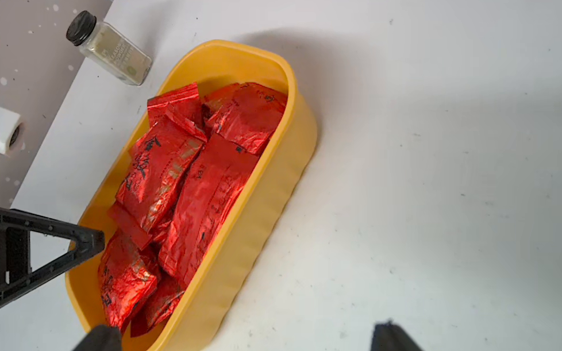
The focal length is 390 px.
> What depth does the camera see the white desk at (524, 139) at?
25.2 cm
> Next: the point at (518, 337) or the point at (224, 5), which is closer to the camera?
the point at (518, 337)
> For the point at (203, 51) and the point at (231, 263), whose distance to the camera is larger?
the point at (203, 51)
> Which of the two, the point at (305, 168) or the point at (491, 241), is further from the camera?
the point at (305, 168)
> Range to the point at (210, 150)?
29.2 cm
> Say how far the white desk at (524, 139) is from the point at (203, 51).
26.1 cm
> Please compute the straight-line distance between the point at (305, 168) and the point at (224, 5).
27.0 cm
